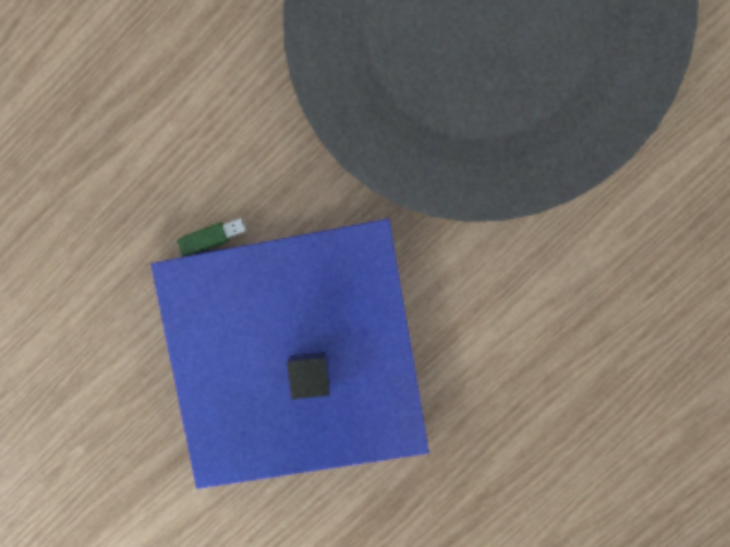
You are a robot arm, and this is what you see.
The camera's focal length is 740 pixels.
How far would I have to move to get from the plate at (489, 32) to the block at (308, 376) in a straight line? A string stretched from the plate at (489, 32) to the block at (308, 376) would measure 22.6 cm.
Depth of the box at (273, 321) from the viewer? From the lens, the box at (273, 321) is about 43.7 cm away.
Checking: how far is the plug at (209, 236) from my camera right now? The camera's distance to the plug at (209, 236) comes out to 44.2 cm.
